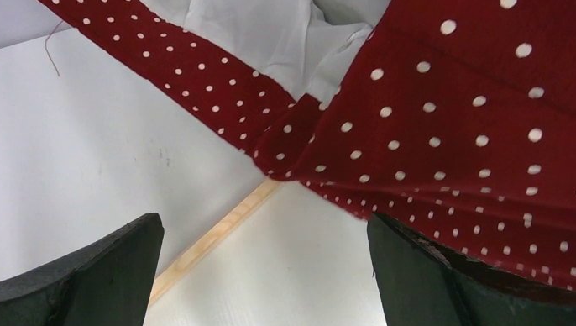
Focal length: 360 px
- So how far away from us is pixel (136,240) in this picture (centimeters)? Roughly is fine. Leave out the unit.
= 12
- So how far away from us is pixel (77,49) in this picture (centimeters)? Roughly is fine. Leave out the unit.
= 51
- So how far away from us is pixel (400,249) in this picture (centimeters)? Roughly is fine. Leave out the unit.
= 11
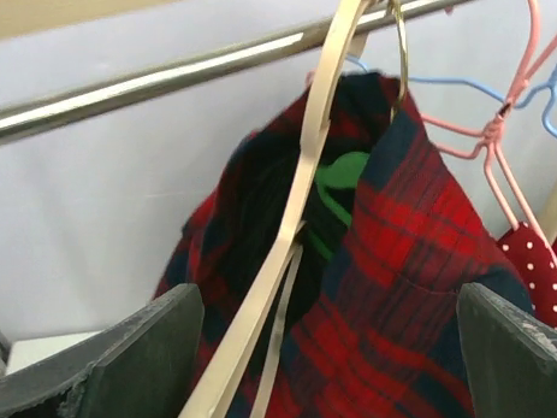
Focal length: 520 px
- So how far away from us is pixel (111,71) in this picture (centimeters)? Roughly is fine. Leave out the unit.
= 50
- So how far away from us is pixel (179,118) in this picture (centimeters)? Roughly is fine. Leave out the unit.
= 54
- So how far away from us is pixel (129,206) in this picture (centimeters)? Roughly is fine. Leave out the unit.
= 61
